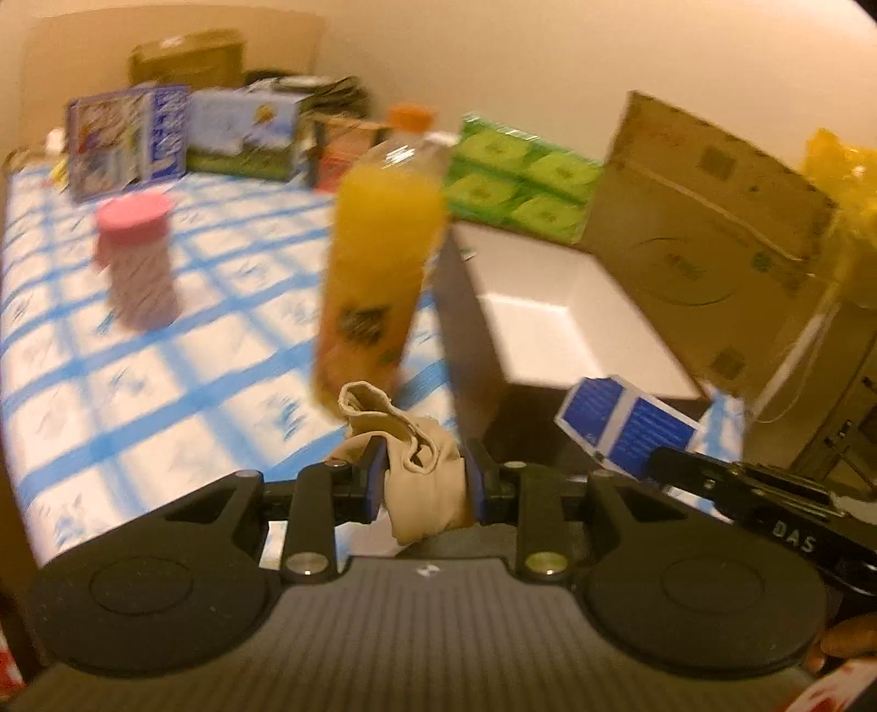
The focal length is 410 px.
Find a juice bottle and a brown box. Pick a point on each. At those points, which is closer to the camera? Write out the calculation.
Juice bottle: pixel (391, 213), depth ~ 27.1 cm
Brown box: pixel (534, 317), depth ~ 61.6 cm
Comparison: 27.1 < 61.6
Answer: juice bottle
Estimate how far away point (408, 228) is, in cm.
28.1
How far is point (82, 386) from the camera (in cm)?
29.4
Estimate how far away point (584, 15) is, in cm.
89.2
